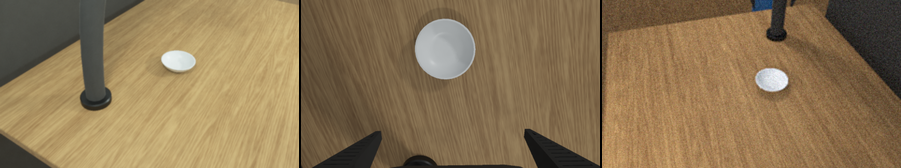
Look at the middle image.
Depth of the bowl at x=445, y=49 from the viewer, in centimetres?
43.1 cm
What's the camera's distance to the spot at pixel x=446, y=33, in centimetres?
42.3 cm
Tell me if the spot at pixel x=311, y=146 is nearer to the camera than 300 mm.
nope
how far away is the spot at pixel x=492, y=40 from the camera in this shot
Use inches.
16.9 in
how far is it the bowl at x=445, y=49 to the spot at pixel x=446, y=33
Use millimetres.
30 mm
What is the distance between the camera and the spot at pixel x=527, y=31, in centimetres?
42.3 cm
